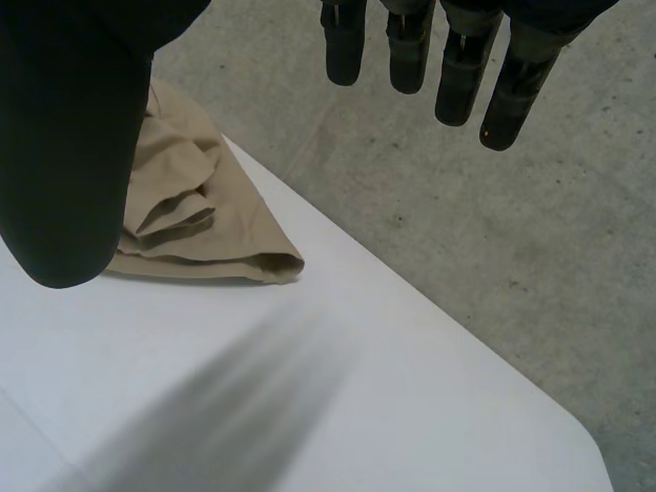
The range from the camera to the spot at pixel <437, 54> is 60.7 centimetres.
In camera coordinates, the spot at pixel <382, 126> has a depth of 66.3 centimetres.
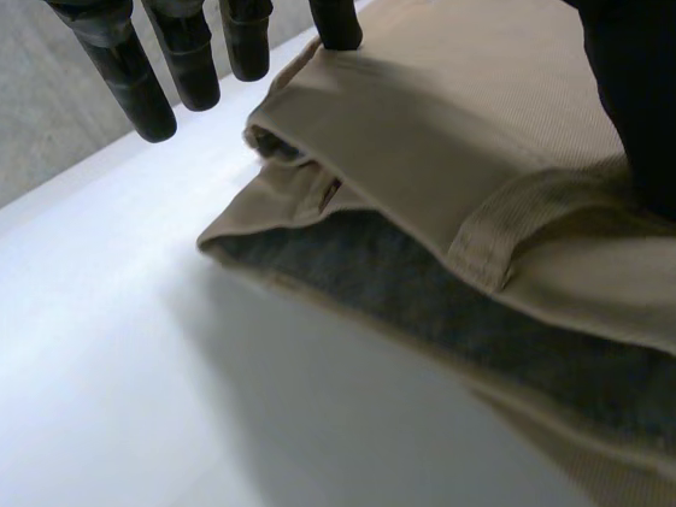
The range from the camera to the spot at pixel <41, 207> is 49.4 centimetres.
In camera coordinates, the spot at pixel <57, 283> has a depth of 38.2 centimetres.
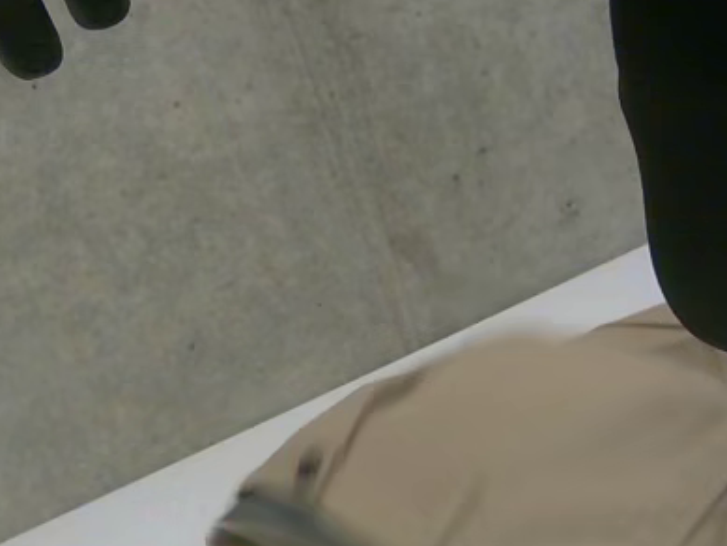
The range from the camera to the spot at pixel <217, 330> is 70.9 centimetres.
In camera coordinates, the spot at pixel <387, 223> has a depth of 74.3 centimetres.
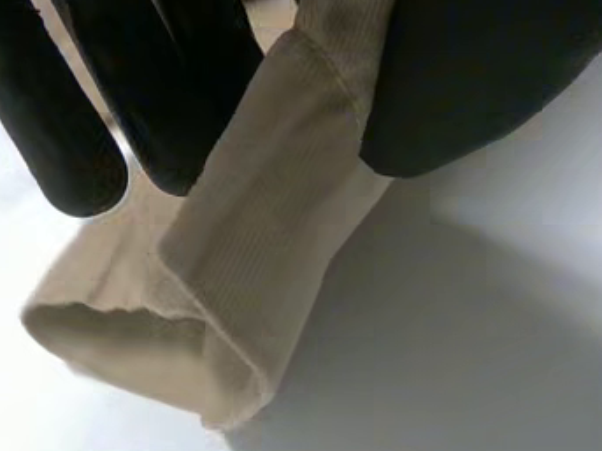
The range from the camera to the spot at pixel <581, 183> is 23.3 centimetres.
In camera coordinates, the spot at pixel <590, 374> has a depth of 20.0 centimetres.
